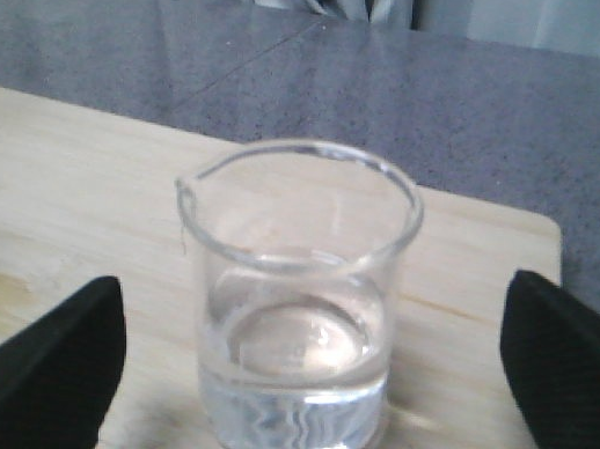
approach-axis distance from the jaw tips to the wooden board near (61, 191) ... 10.4 centimetres
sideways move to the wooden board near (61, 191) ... Left by 9.9 centimetres
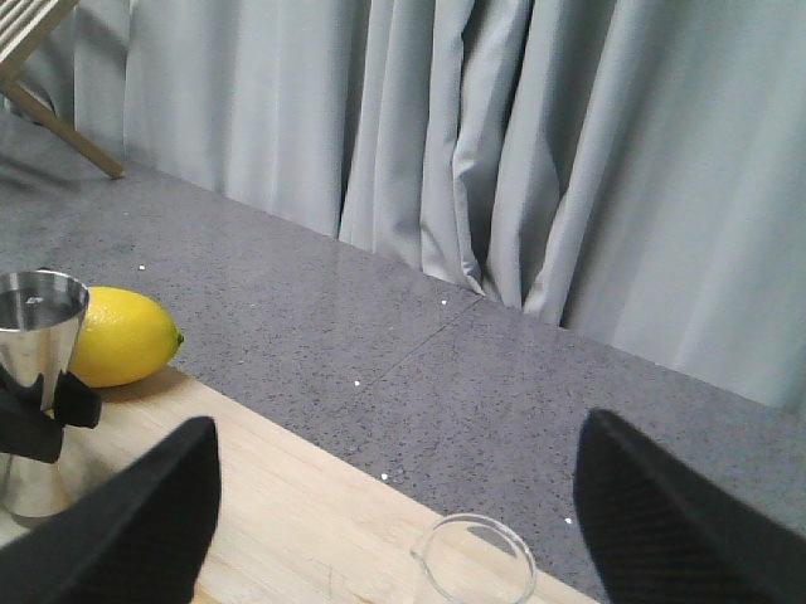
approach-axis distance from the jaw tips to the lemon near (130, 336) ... 25.4 centimetres
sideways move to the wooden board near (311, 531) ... Left by 4.9 centimetres
